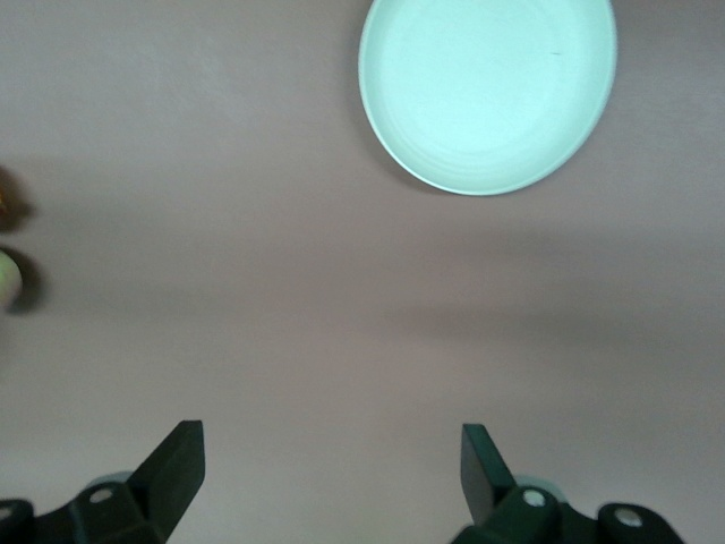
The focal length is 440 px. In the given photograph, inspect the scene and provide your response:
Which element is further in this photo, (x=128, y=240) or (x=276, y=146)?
(x=128, y=240)

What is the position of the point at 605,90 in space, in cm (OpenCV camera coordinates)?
(21.7, -16.6, 39.2)

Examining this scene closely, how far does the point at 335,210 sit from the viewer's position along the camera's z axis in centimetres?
45.9

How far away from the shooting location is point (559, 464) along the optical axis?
1.752ft

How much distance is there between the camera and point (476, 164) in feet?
1.42

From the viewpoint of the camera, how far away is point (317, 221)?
46.4 cm

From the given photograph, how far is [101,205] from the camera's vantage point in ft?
1.54

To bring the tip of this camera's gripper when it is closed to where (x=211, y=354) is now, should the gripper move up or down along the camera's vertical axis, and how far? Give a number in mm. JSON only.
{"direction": "down", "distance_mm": 35}

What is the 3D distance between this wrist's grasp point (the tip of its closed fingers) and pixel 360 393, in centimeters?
36.6

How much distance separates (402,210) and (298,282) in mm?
138

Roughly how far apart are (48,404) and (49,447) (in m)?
0.07

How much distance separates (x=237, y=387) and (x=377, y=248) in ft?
0.79

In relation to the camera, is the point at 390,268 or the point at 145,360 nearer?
the point at 390,268

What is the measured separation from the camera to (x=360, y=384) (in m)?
0.52

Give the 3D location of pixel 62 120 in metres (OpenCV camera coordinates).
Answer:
(-0.312, -0.158, 0.447)

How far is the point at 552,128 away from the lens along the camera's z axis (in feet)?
1.37

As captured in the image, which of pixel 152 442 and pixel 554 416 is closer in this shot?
pixel 554 416

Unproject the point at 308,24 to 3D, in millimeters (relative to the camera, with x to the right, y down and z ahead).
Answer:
(-54, -235, 411)

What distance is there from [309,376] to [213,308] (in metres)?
0.14

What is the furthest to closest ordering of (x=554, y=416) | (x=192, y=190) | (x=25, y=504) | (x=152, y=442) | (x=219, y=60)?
(x=152, y=442) > (x=554, y=416) > (x=192, y=190) > (x=219, y=60) > (x=25, y=504)

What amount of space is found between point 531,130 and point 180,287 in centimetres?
40.7

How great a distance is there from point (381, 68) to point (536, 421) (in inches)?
16.82

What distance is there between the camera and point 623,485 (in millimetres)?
538

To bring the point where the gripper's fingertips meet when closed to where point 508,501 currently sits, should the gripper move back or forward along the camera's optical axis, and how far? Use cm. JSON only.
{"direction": "back", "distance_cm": 6.0}

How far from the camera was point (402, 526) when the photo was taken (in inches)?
22.58

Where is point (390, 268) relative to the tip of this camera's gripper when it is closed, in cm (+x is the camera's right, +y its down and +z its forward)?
(3.8, -6.6, 31.0)

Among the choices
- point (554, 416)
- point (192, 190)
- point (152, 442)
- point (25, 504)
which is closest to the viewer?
point (25, 504)
